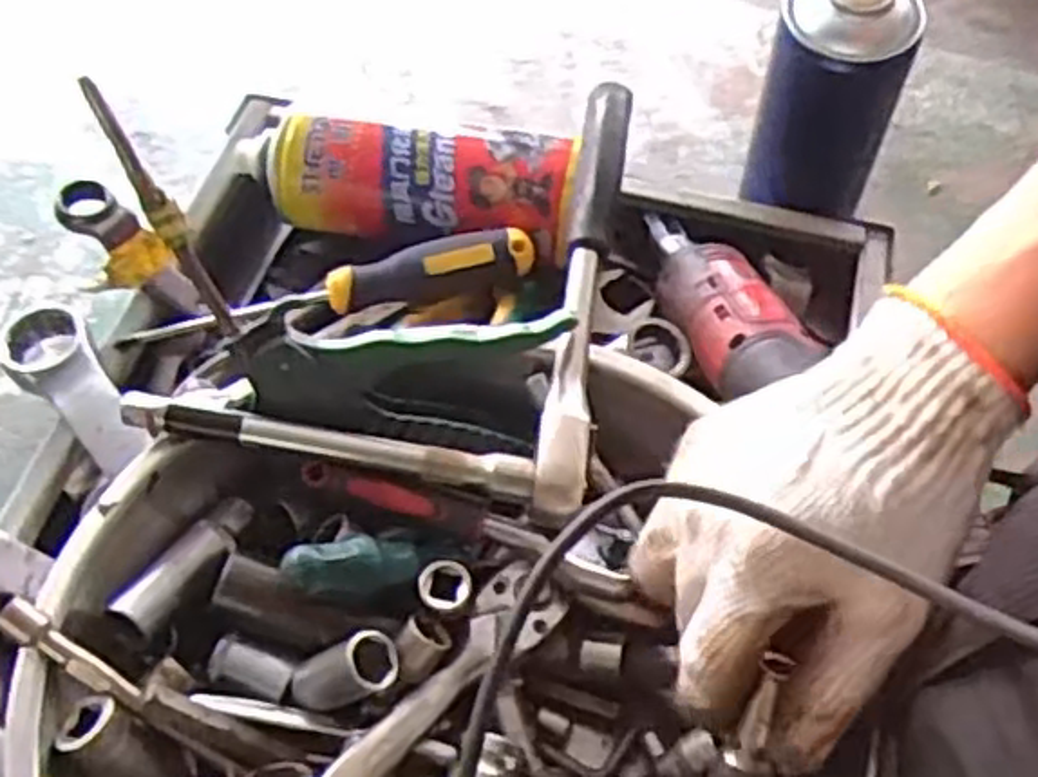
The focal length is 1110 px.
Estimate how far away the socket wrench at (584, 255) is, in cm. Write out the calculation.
Edges: (608, 83), (554, 520)
Actual span across the line of sight ≈ 16.9 cm
Span in the image = √((608 − 554)² + (520 − 83)²) = 440 px
Depth = focal length × actual span / span in the image = 1110 × 16.9 / 440 = 42.6 cm
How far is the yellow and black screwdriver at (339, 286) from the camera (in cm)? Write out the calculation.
Edges: (117, 347), (532, 244)
Actual span across the line of sight ≈ 19.1 cm
Span in the image = √((532 − 117)² + (347 − 244)²) = 428 px
Depth = focal length × actual span / span in the image = 1110 × 19.1 / 428 = 49.5 cm
